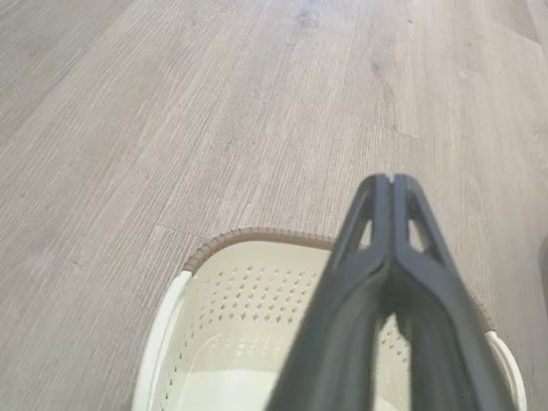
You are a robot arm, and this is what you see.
The image puts the basket near [167, 315] at a depth of 39.4 cm.
Along the camera's viewing axis, the surface at [401, 121] is 83.2 cm out.
The distance between the lens and the surface at [181, 354] is 50.8 cm.
Looking at the surface at [426, 145] and the surface at [23, 357], the camera sits closer to the surface at [23, 357].
The depth at the surface at [384, 36] is 97.9 cm.
